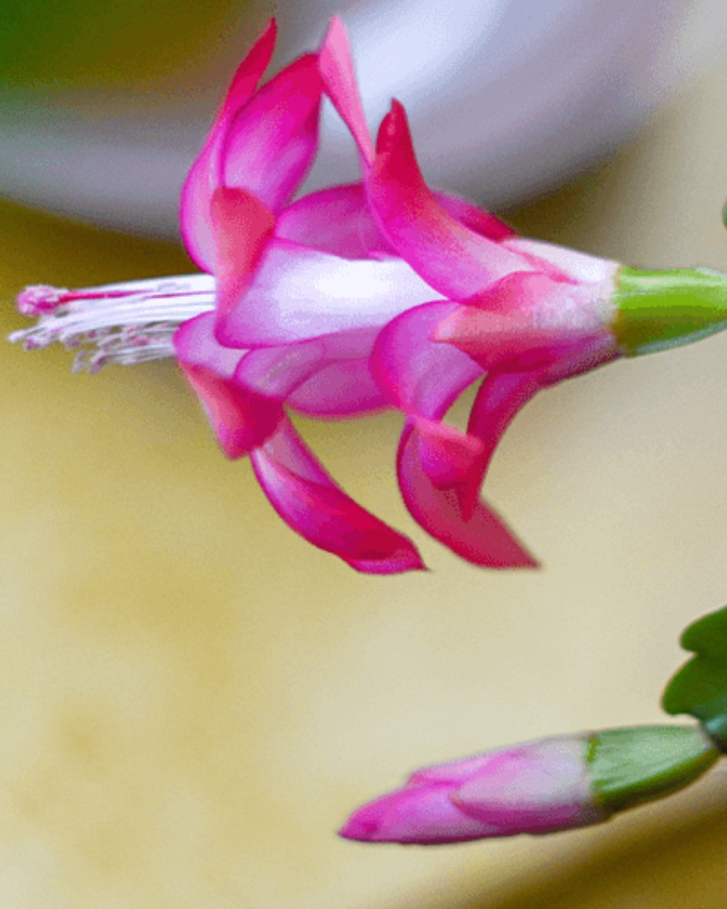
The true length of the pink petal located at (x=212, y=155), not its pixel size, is 1 in.
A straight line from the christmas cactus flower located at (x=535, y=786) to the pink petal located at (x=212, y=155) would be 3 in long.
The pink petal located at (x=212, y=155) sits 6 in from the camera.
